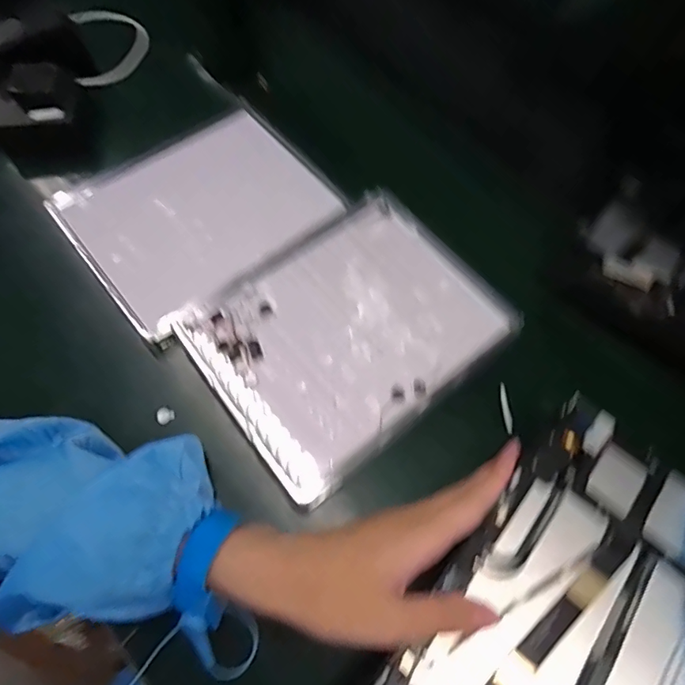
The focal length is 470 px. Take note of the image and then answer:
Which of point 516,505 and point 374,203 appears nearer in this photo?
point 516,505

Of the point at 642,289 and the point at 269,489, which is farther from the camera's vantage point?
the point at 642,289

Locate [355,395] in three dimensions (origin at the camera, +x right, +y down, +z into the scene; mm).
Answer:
(9, 38, 337)

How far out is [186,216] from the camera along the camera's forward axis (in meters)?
0.425

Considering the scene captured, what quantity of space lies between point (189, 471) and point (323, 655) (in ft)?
0.822

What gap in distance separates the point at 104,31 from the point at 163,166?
8.49 inches

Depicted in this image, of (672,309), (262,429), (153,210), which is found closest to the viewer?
(262,429)

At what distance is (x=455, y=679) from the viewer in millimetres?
249

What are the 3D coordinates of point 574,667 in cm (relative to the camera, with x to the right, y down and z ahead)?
(12.6, 17.6, 25.8)

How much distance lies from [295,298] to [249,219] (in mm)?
125

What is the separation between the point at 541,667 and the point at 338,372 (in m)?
0.208

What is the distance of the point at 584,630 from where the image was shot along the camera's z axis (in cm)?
26.3

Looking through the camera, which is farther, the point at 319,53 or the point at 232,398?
the point at 319,53

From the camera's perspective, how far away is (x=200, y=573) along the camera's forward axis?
262mm

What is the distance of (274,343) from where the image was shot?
0.353 m

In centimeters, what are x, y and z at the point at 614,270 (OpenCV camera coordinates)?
(22.5, -5.9, 39.3)

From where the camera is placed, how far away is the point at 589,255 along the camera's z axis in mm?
408

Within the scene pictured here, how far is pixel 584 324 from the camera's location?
0.384 meters

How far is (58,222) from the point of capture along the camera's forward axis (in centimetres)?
39.5

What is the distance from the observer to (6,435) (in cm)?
29.4

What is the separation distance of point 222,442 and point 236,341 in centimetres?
7.7

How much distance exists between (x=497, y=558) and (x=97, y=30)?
624mm

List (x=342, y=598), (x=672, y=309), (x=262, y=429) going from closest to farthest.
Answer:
(x=342, y=598) → (x=262, y=429) → (x=672, y=309)
